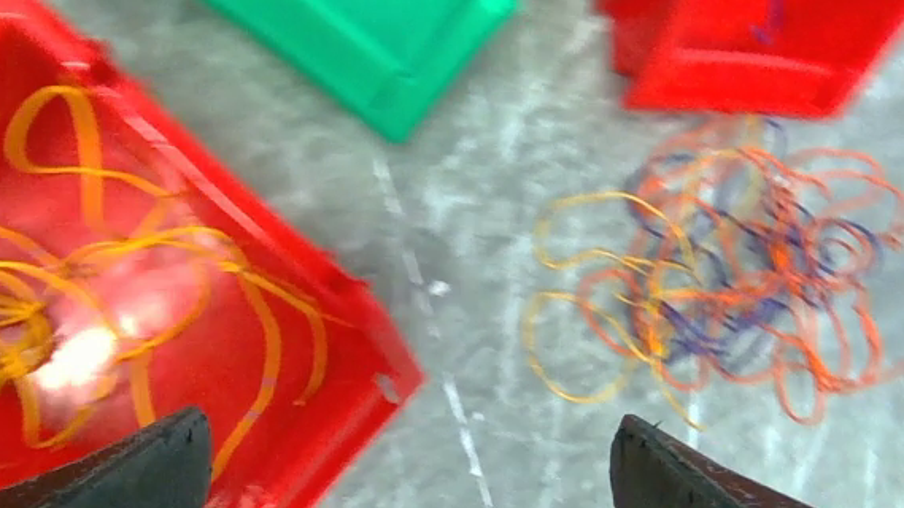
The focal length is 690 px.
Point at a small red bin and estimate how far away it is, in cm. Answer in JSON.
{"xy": [745, 34], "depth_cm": 35.0}
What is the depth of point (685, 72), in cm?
29.2
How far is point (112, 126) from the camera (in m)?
0.22
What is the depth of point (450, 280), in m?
0.31
